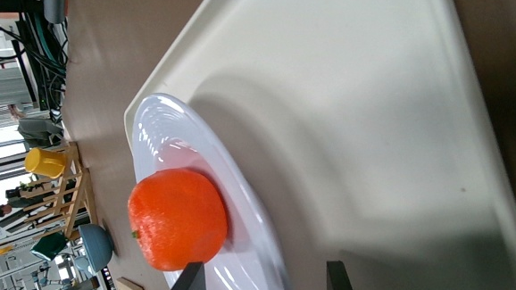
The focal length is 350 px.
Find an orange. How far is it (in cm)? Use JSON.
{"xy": [177, 219], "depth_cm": 22.1}
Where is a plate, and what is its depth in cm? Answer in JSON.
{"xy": [169, 126], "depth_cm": 22.5}
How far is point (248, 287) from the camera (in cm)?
25.3
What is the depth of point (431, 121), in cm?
11.2
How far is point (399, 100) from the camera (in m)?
0.120
